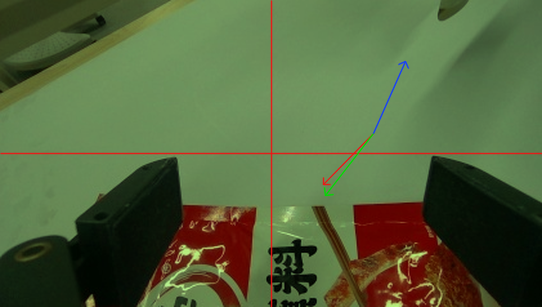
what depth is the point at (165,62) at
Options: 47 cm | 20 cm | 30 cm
30 cm
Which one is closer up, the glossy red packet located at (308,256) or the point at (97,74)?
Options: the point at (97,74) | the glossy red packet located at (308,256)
the glossy red packet located at (308,256)
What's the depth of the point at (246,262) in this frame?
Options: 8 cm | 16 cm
16 cm
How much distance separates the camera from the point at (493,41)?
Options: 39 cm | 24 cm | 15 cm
24 cm
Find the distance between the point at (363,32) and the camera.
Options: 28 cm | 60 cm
28 cm
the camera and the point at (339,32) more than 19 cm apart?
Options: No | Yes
Yes
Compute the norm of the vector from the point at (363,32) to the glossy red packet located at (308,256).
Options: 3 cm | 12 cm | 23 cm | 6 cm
23 cm
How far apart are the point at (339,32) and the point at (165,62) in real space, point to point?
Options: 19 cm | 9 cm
19 cm
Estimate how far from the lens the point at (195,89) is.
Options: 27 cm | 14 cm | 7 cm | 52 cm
27 cm
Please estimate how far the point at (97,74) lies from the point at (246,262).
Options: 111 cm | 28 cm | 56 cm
28 cm
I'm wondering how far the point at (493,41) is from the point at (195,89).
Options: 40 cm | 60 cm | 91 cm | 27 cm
27 cm
